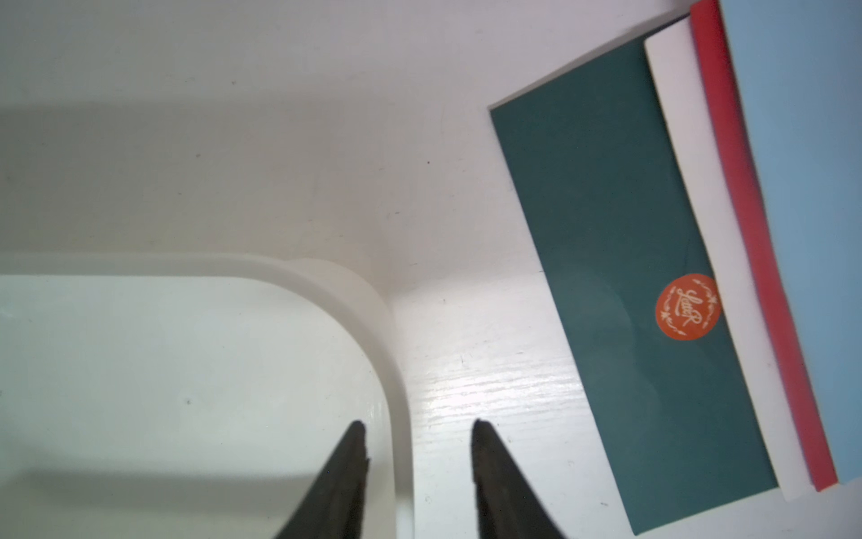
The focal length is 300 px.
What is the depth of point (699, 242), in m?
0.14
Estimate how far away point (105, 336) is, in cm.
15.6
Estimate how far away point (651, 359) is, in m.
0.15
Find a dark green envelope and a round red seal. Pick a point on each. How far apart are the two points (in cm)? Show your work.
Dark green envelope: pixel (582, 133), depth: about 13.1 cm
Round red seal: pixel (689, 306), depth: about 14.1 cm
Offset across the image: about 9.1 cm
Depth offset = 14.1 - 13.1 = 1.0 cm
Straight-line distance = sqrt(offset across the image^2 + depth offset^2) = sqrt(9.1^2 + 1.0^2) = 9.2 cm
